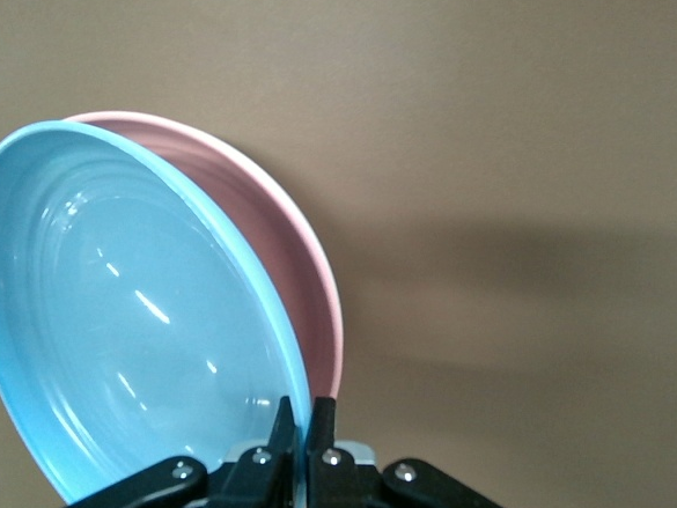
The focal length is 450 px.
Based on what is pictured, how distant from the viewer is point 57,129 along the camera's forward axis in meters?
0.159

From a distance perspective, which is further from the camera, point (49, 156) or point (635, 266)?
point (635, 266)

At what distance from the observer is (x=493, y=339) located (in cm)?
22.1

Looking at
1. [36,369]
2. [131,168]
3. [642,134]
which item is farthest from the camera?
[36,369]

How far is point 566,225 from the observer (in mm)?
204

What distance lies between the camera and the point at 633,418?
0.218 meters

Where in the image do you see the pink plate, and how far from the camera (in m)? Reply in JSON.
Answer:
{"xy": [291, 271], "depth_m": 0.218}

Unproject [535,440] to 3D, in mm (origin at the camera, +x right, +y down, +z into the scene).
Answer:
(102, 97, 229)

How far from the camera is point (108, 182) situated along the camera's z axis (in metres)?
0.168

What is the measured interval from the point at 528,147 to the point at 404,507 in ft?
0.526

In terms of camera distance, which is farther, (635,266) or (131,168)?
(635,266)

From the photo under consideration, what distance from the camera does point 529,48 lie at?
0.627 feet

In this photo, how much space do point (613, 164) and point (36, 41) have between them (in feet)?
0.937

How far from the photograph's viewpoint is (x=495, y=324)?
0.720 feet

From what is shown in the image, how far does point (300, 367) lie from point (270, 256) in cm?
8.5

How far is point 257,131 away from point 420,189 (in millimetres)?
84

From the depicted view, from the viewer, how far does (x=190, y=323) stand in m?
0.176

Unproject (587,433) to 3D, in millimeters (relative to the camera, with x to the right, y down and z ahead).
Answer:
(126, 91, 224)
